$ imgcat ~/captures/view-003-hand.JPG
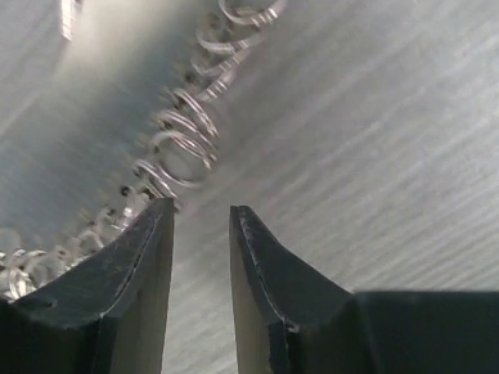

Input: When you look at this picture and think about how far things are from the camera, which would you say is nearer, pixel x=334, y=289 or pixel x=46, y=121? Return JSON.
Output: {"value": "pixel x=334, y=289"}
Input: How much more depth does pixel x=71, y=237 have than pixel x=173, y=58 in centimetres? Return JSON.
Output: {"value_cm": 2.6}
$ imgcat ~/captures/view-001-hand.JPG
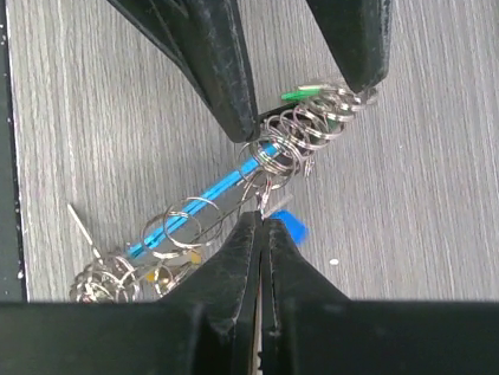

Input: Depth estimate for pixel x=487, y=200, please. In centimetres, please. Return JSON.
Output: {"value_cm": 34.2}
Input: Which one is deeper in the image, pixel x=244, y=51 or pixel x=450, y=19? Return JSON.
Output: {"value": "pixel x=450, y=19"}
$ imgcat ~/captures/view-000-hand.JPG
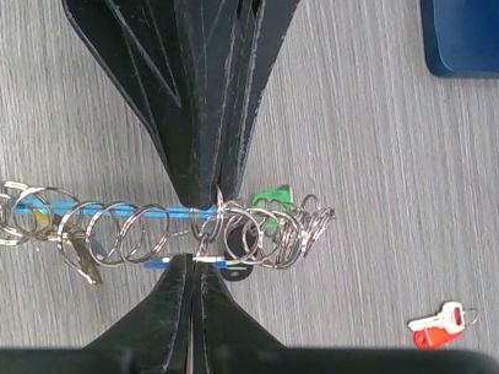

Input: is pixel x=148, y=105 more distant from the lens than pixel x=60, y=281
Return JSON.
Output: {"value": false}
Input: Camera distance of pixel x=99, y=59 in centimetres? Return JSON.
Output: {"value_cm": 14.8}
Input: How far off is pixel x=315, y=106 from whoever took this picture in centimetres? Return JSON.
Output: {"value_cm": 35.8}
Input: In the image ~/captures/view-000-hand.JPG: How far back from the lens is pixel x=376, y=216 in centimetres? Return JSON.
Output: {"value_cm": 37.3}
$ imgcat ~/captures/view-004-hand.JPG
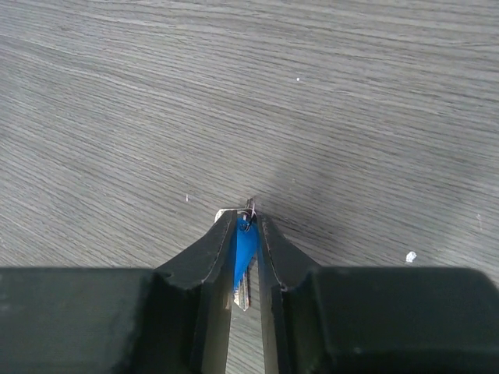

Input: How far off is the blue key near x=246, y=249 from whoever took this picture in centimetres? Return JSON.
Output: {"value_cm": 14.6}
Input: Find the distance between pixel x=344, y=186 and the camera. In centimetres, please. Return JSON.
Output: {"value_cm": 13.8}
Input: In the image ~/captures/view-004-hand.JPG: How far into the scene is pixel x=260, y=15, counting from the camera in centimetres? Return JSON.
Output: {"value_cm": 15.2}
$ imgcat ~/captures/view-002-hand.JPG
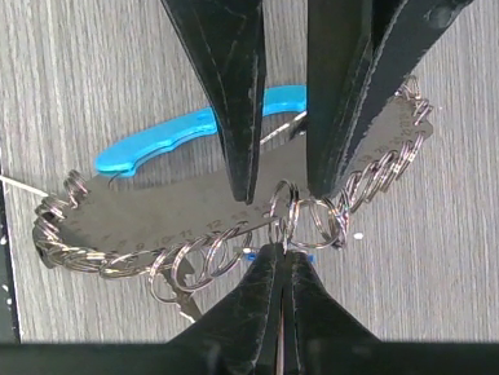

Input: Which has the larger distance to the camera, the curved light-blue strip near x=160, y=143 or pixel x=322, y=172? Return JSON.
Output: {"value": "curved light-blue strip near x=160, y=143"}
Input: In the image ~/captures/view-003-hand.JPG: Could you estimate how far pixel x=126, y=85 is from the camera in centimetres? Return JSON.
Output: {"value_cm": 16.9}
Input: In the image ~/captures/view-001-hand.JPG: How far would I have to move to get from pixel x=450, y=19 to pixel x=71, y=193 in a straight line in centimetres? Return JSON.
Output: {"value_cm": 29.6}
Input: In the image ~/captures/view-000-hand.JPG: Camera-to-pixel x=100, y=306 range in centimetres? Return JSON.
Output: {"value_cm": 28.7}
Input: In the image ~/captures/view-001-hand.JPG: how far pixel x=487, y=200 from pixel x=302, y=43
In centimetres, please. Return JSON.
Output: {"value_cm": 18.2}
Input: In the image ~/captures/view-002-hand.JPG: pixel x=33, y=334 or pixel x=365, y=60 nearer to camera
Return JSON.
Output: {"value": "pixel x=365, y=60"}
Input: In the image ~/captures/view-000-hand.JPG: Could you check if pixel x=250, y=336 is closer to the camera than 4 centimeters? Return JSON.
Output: {"value": false}
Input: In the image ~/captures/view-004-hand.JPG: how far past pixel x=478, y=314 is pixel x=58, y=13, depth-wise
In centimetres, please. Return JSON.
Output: {"value_cm": 17.1}
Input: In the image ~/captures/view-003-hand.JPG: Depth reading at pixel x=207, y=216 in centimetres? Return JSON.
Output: {"value_cm": 17.7}
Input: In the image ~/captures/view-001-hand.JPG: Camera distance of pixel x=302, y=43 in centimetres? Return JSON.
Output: {"value_cm": 31.1}
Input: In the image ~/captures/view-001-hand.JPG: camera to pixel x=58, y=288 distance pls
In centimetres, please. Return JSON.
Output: {"value_cm": 27.2}
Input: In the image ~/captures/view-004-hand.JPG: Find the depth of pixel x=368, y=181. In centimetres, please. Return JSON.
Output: {"value_cm": 13.5}
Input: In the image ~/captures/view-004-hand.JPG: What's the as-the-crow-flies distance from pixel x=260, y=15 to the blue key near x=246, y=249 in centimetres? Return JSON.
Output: {"value_cm": 11.7}
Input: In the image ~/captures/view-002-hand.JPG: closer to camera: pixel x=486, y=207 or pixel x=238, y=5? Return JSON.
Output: {"value": "pixel x=238, y=5"}
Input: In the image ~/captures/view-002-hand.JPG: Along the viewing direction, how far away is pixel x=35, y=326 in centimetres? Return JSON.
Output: {"value_cm": 26.6}
